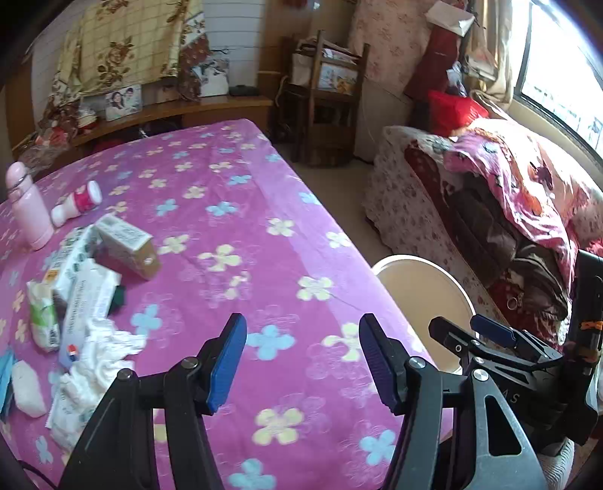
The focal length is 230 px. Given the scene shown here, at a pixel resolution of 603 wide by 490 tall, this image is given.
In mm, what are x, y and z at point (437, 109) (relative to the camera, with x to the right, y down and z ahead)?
(598, -655, 724)

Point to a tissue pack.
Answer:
(45, 316)

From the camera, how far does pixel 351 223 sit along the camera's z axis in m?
1.06

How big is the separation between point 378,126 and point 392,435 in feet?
5.52

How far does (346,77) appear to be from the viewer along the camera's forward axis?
1.08m

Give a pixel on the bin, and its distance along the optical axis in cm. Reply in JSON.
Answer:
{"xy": [426, 297], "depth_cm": 46.7}

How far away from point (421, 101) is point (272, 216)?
142.1 cm

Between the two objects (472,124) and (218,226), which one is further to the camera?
(472,124)

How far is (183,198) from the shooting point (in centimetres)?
33.1

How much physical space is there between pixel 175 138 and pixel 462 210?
831mm

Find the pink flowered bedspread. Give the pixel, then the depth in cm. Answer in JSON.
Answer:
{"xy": [241, 226], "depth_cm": 30.5}

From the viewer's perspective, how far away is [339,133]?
1.29m

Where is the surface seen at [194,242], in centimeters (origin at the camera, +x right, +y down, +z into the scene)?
(-13.5, -2.0, 27.2)

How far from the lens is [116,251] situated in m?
0.21

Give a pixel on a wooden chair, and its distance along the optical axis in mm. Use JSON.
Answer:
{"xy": [332, 98], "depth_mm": 1150}

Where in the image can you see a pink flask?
(28, 210)

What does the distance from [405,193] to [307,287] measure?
700mm

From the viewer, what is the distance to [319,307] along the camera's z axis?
0.24 metres

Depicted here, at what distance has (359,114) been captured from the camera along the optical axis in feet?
4.34

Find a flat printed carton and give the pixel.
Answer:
(88, 297)

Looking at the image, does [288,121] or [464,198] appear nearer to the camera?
[464,198]

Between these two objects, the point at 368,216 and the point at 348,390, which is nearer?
the point at 348,390

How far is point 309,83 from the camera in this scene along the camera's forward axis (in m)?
1.05
